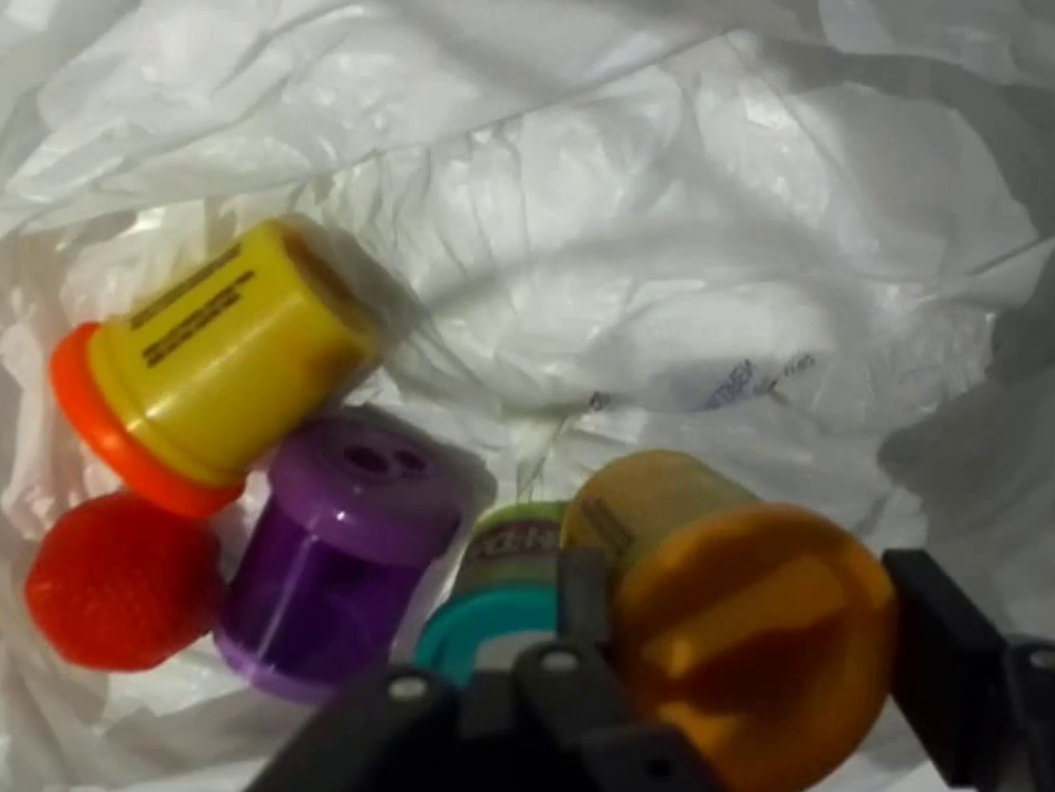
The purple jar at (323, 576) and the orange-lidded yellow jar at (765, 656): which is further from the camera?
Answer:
The purple jar
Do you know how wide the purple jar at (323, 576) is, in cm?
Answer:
Approximately 4.2 cm
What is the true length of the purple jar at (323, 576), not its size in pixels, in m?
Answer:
Approximately 0.071 m
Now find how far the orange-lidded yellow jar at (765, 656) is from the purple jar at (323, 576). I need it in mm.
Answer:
Approximately 119 mm
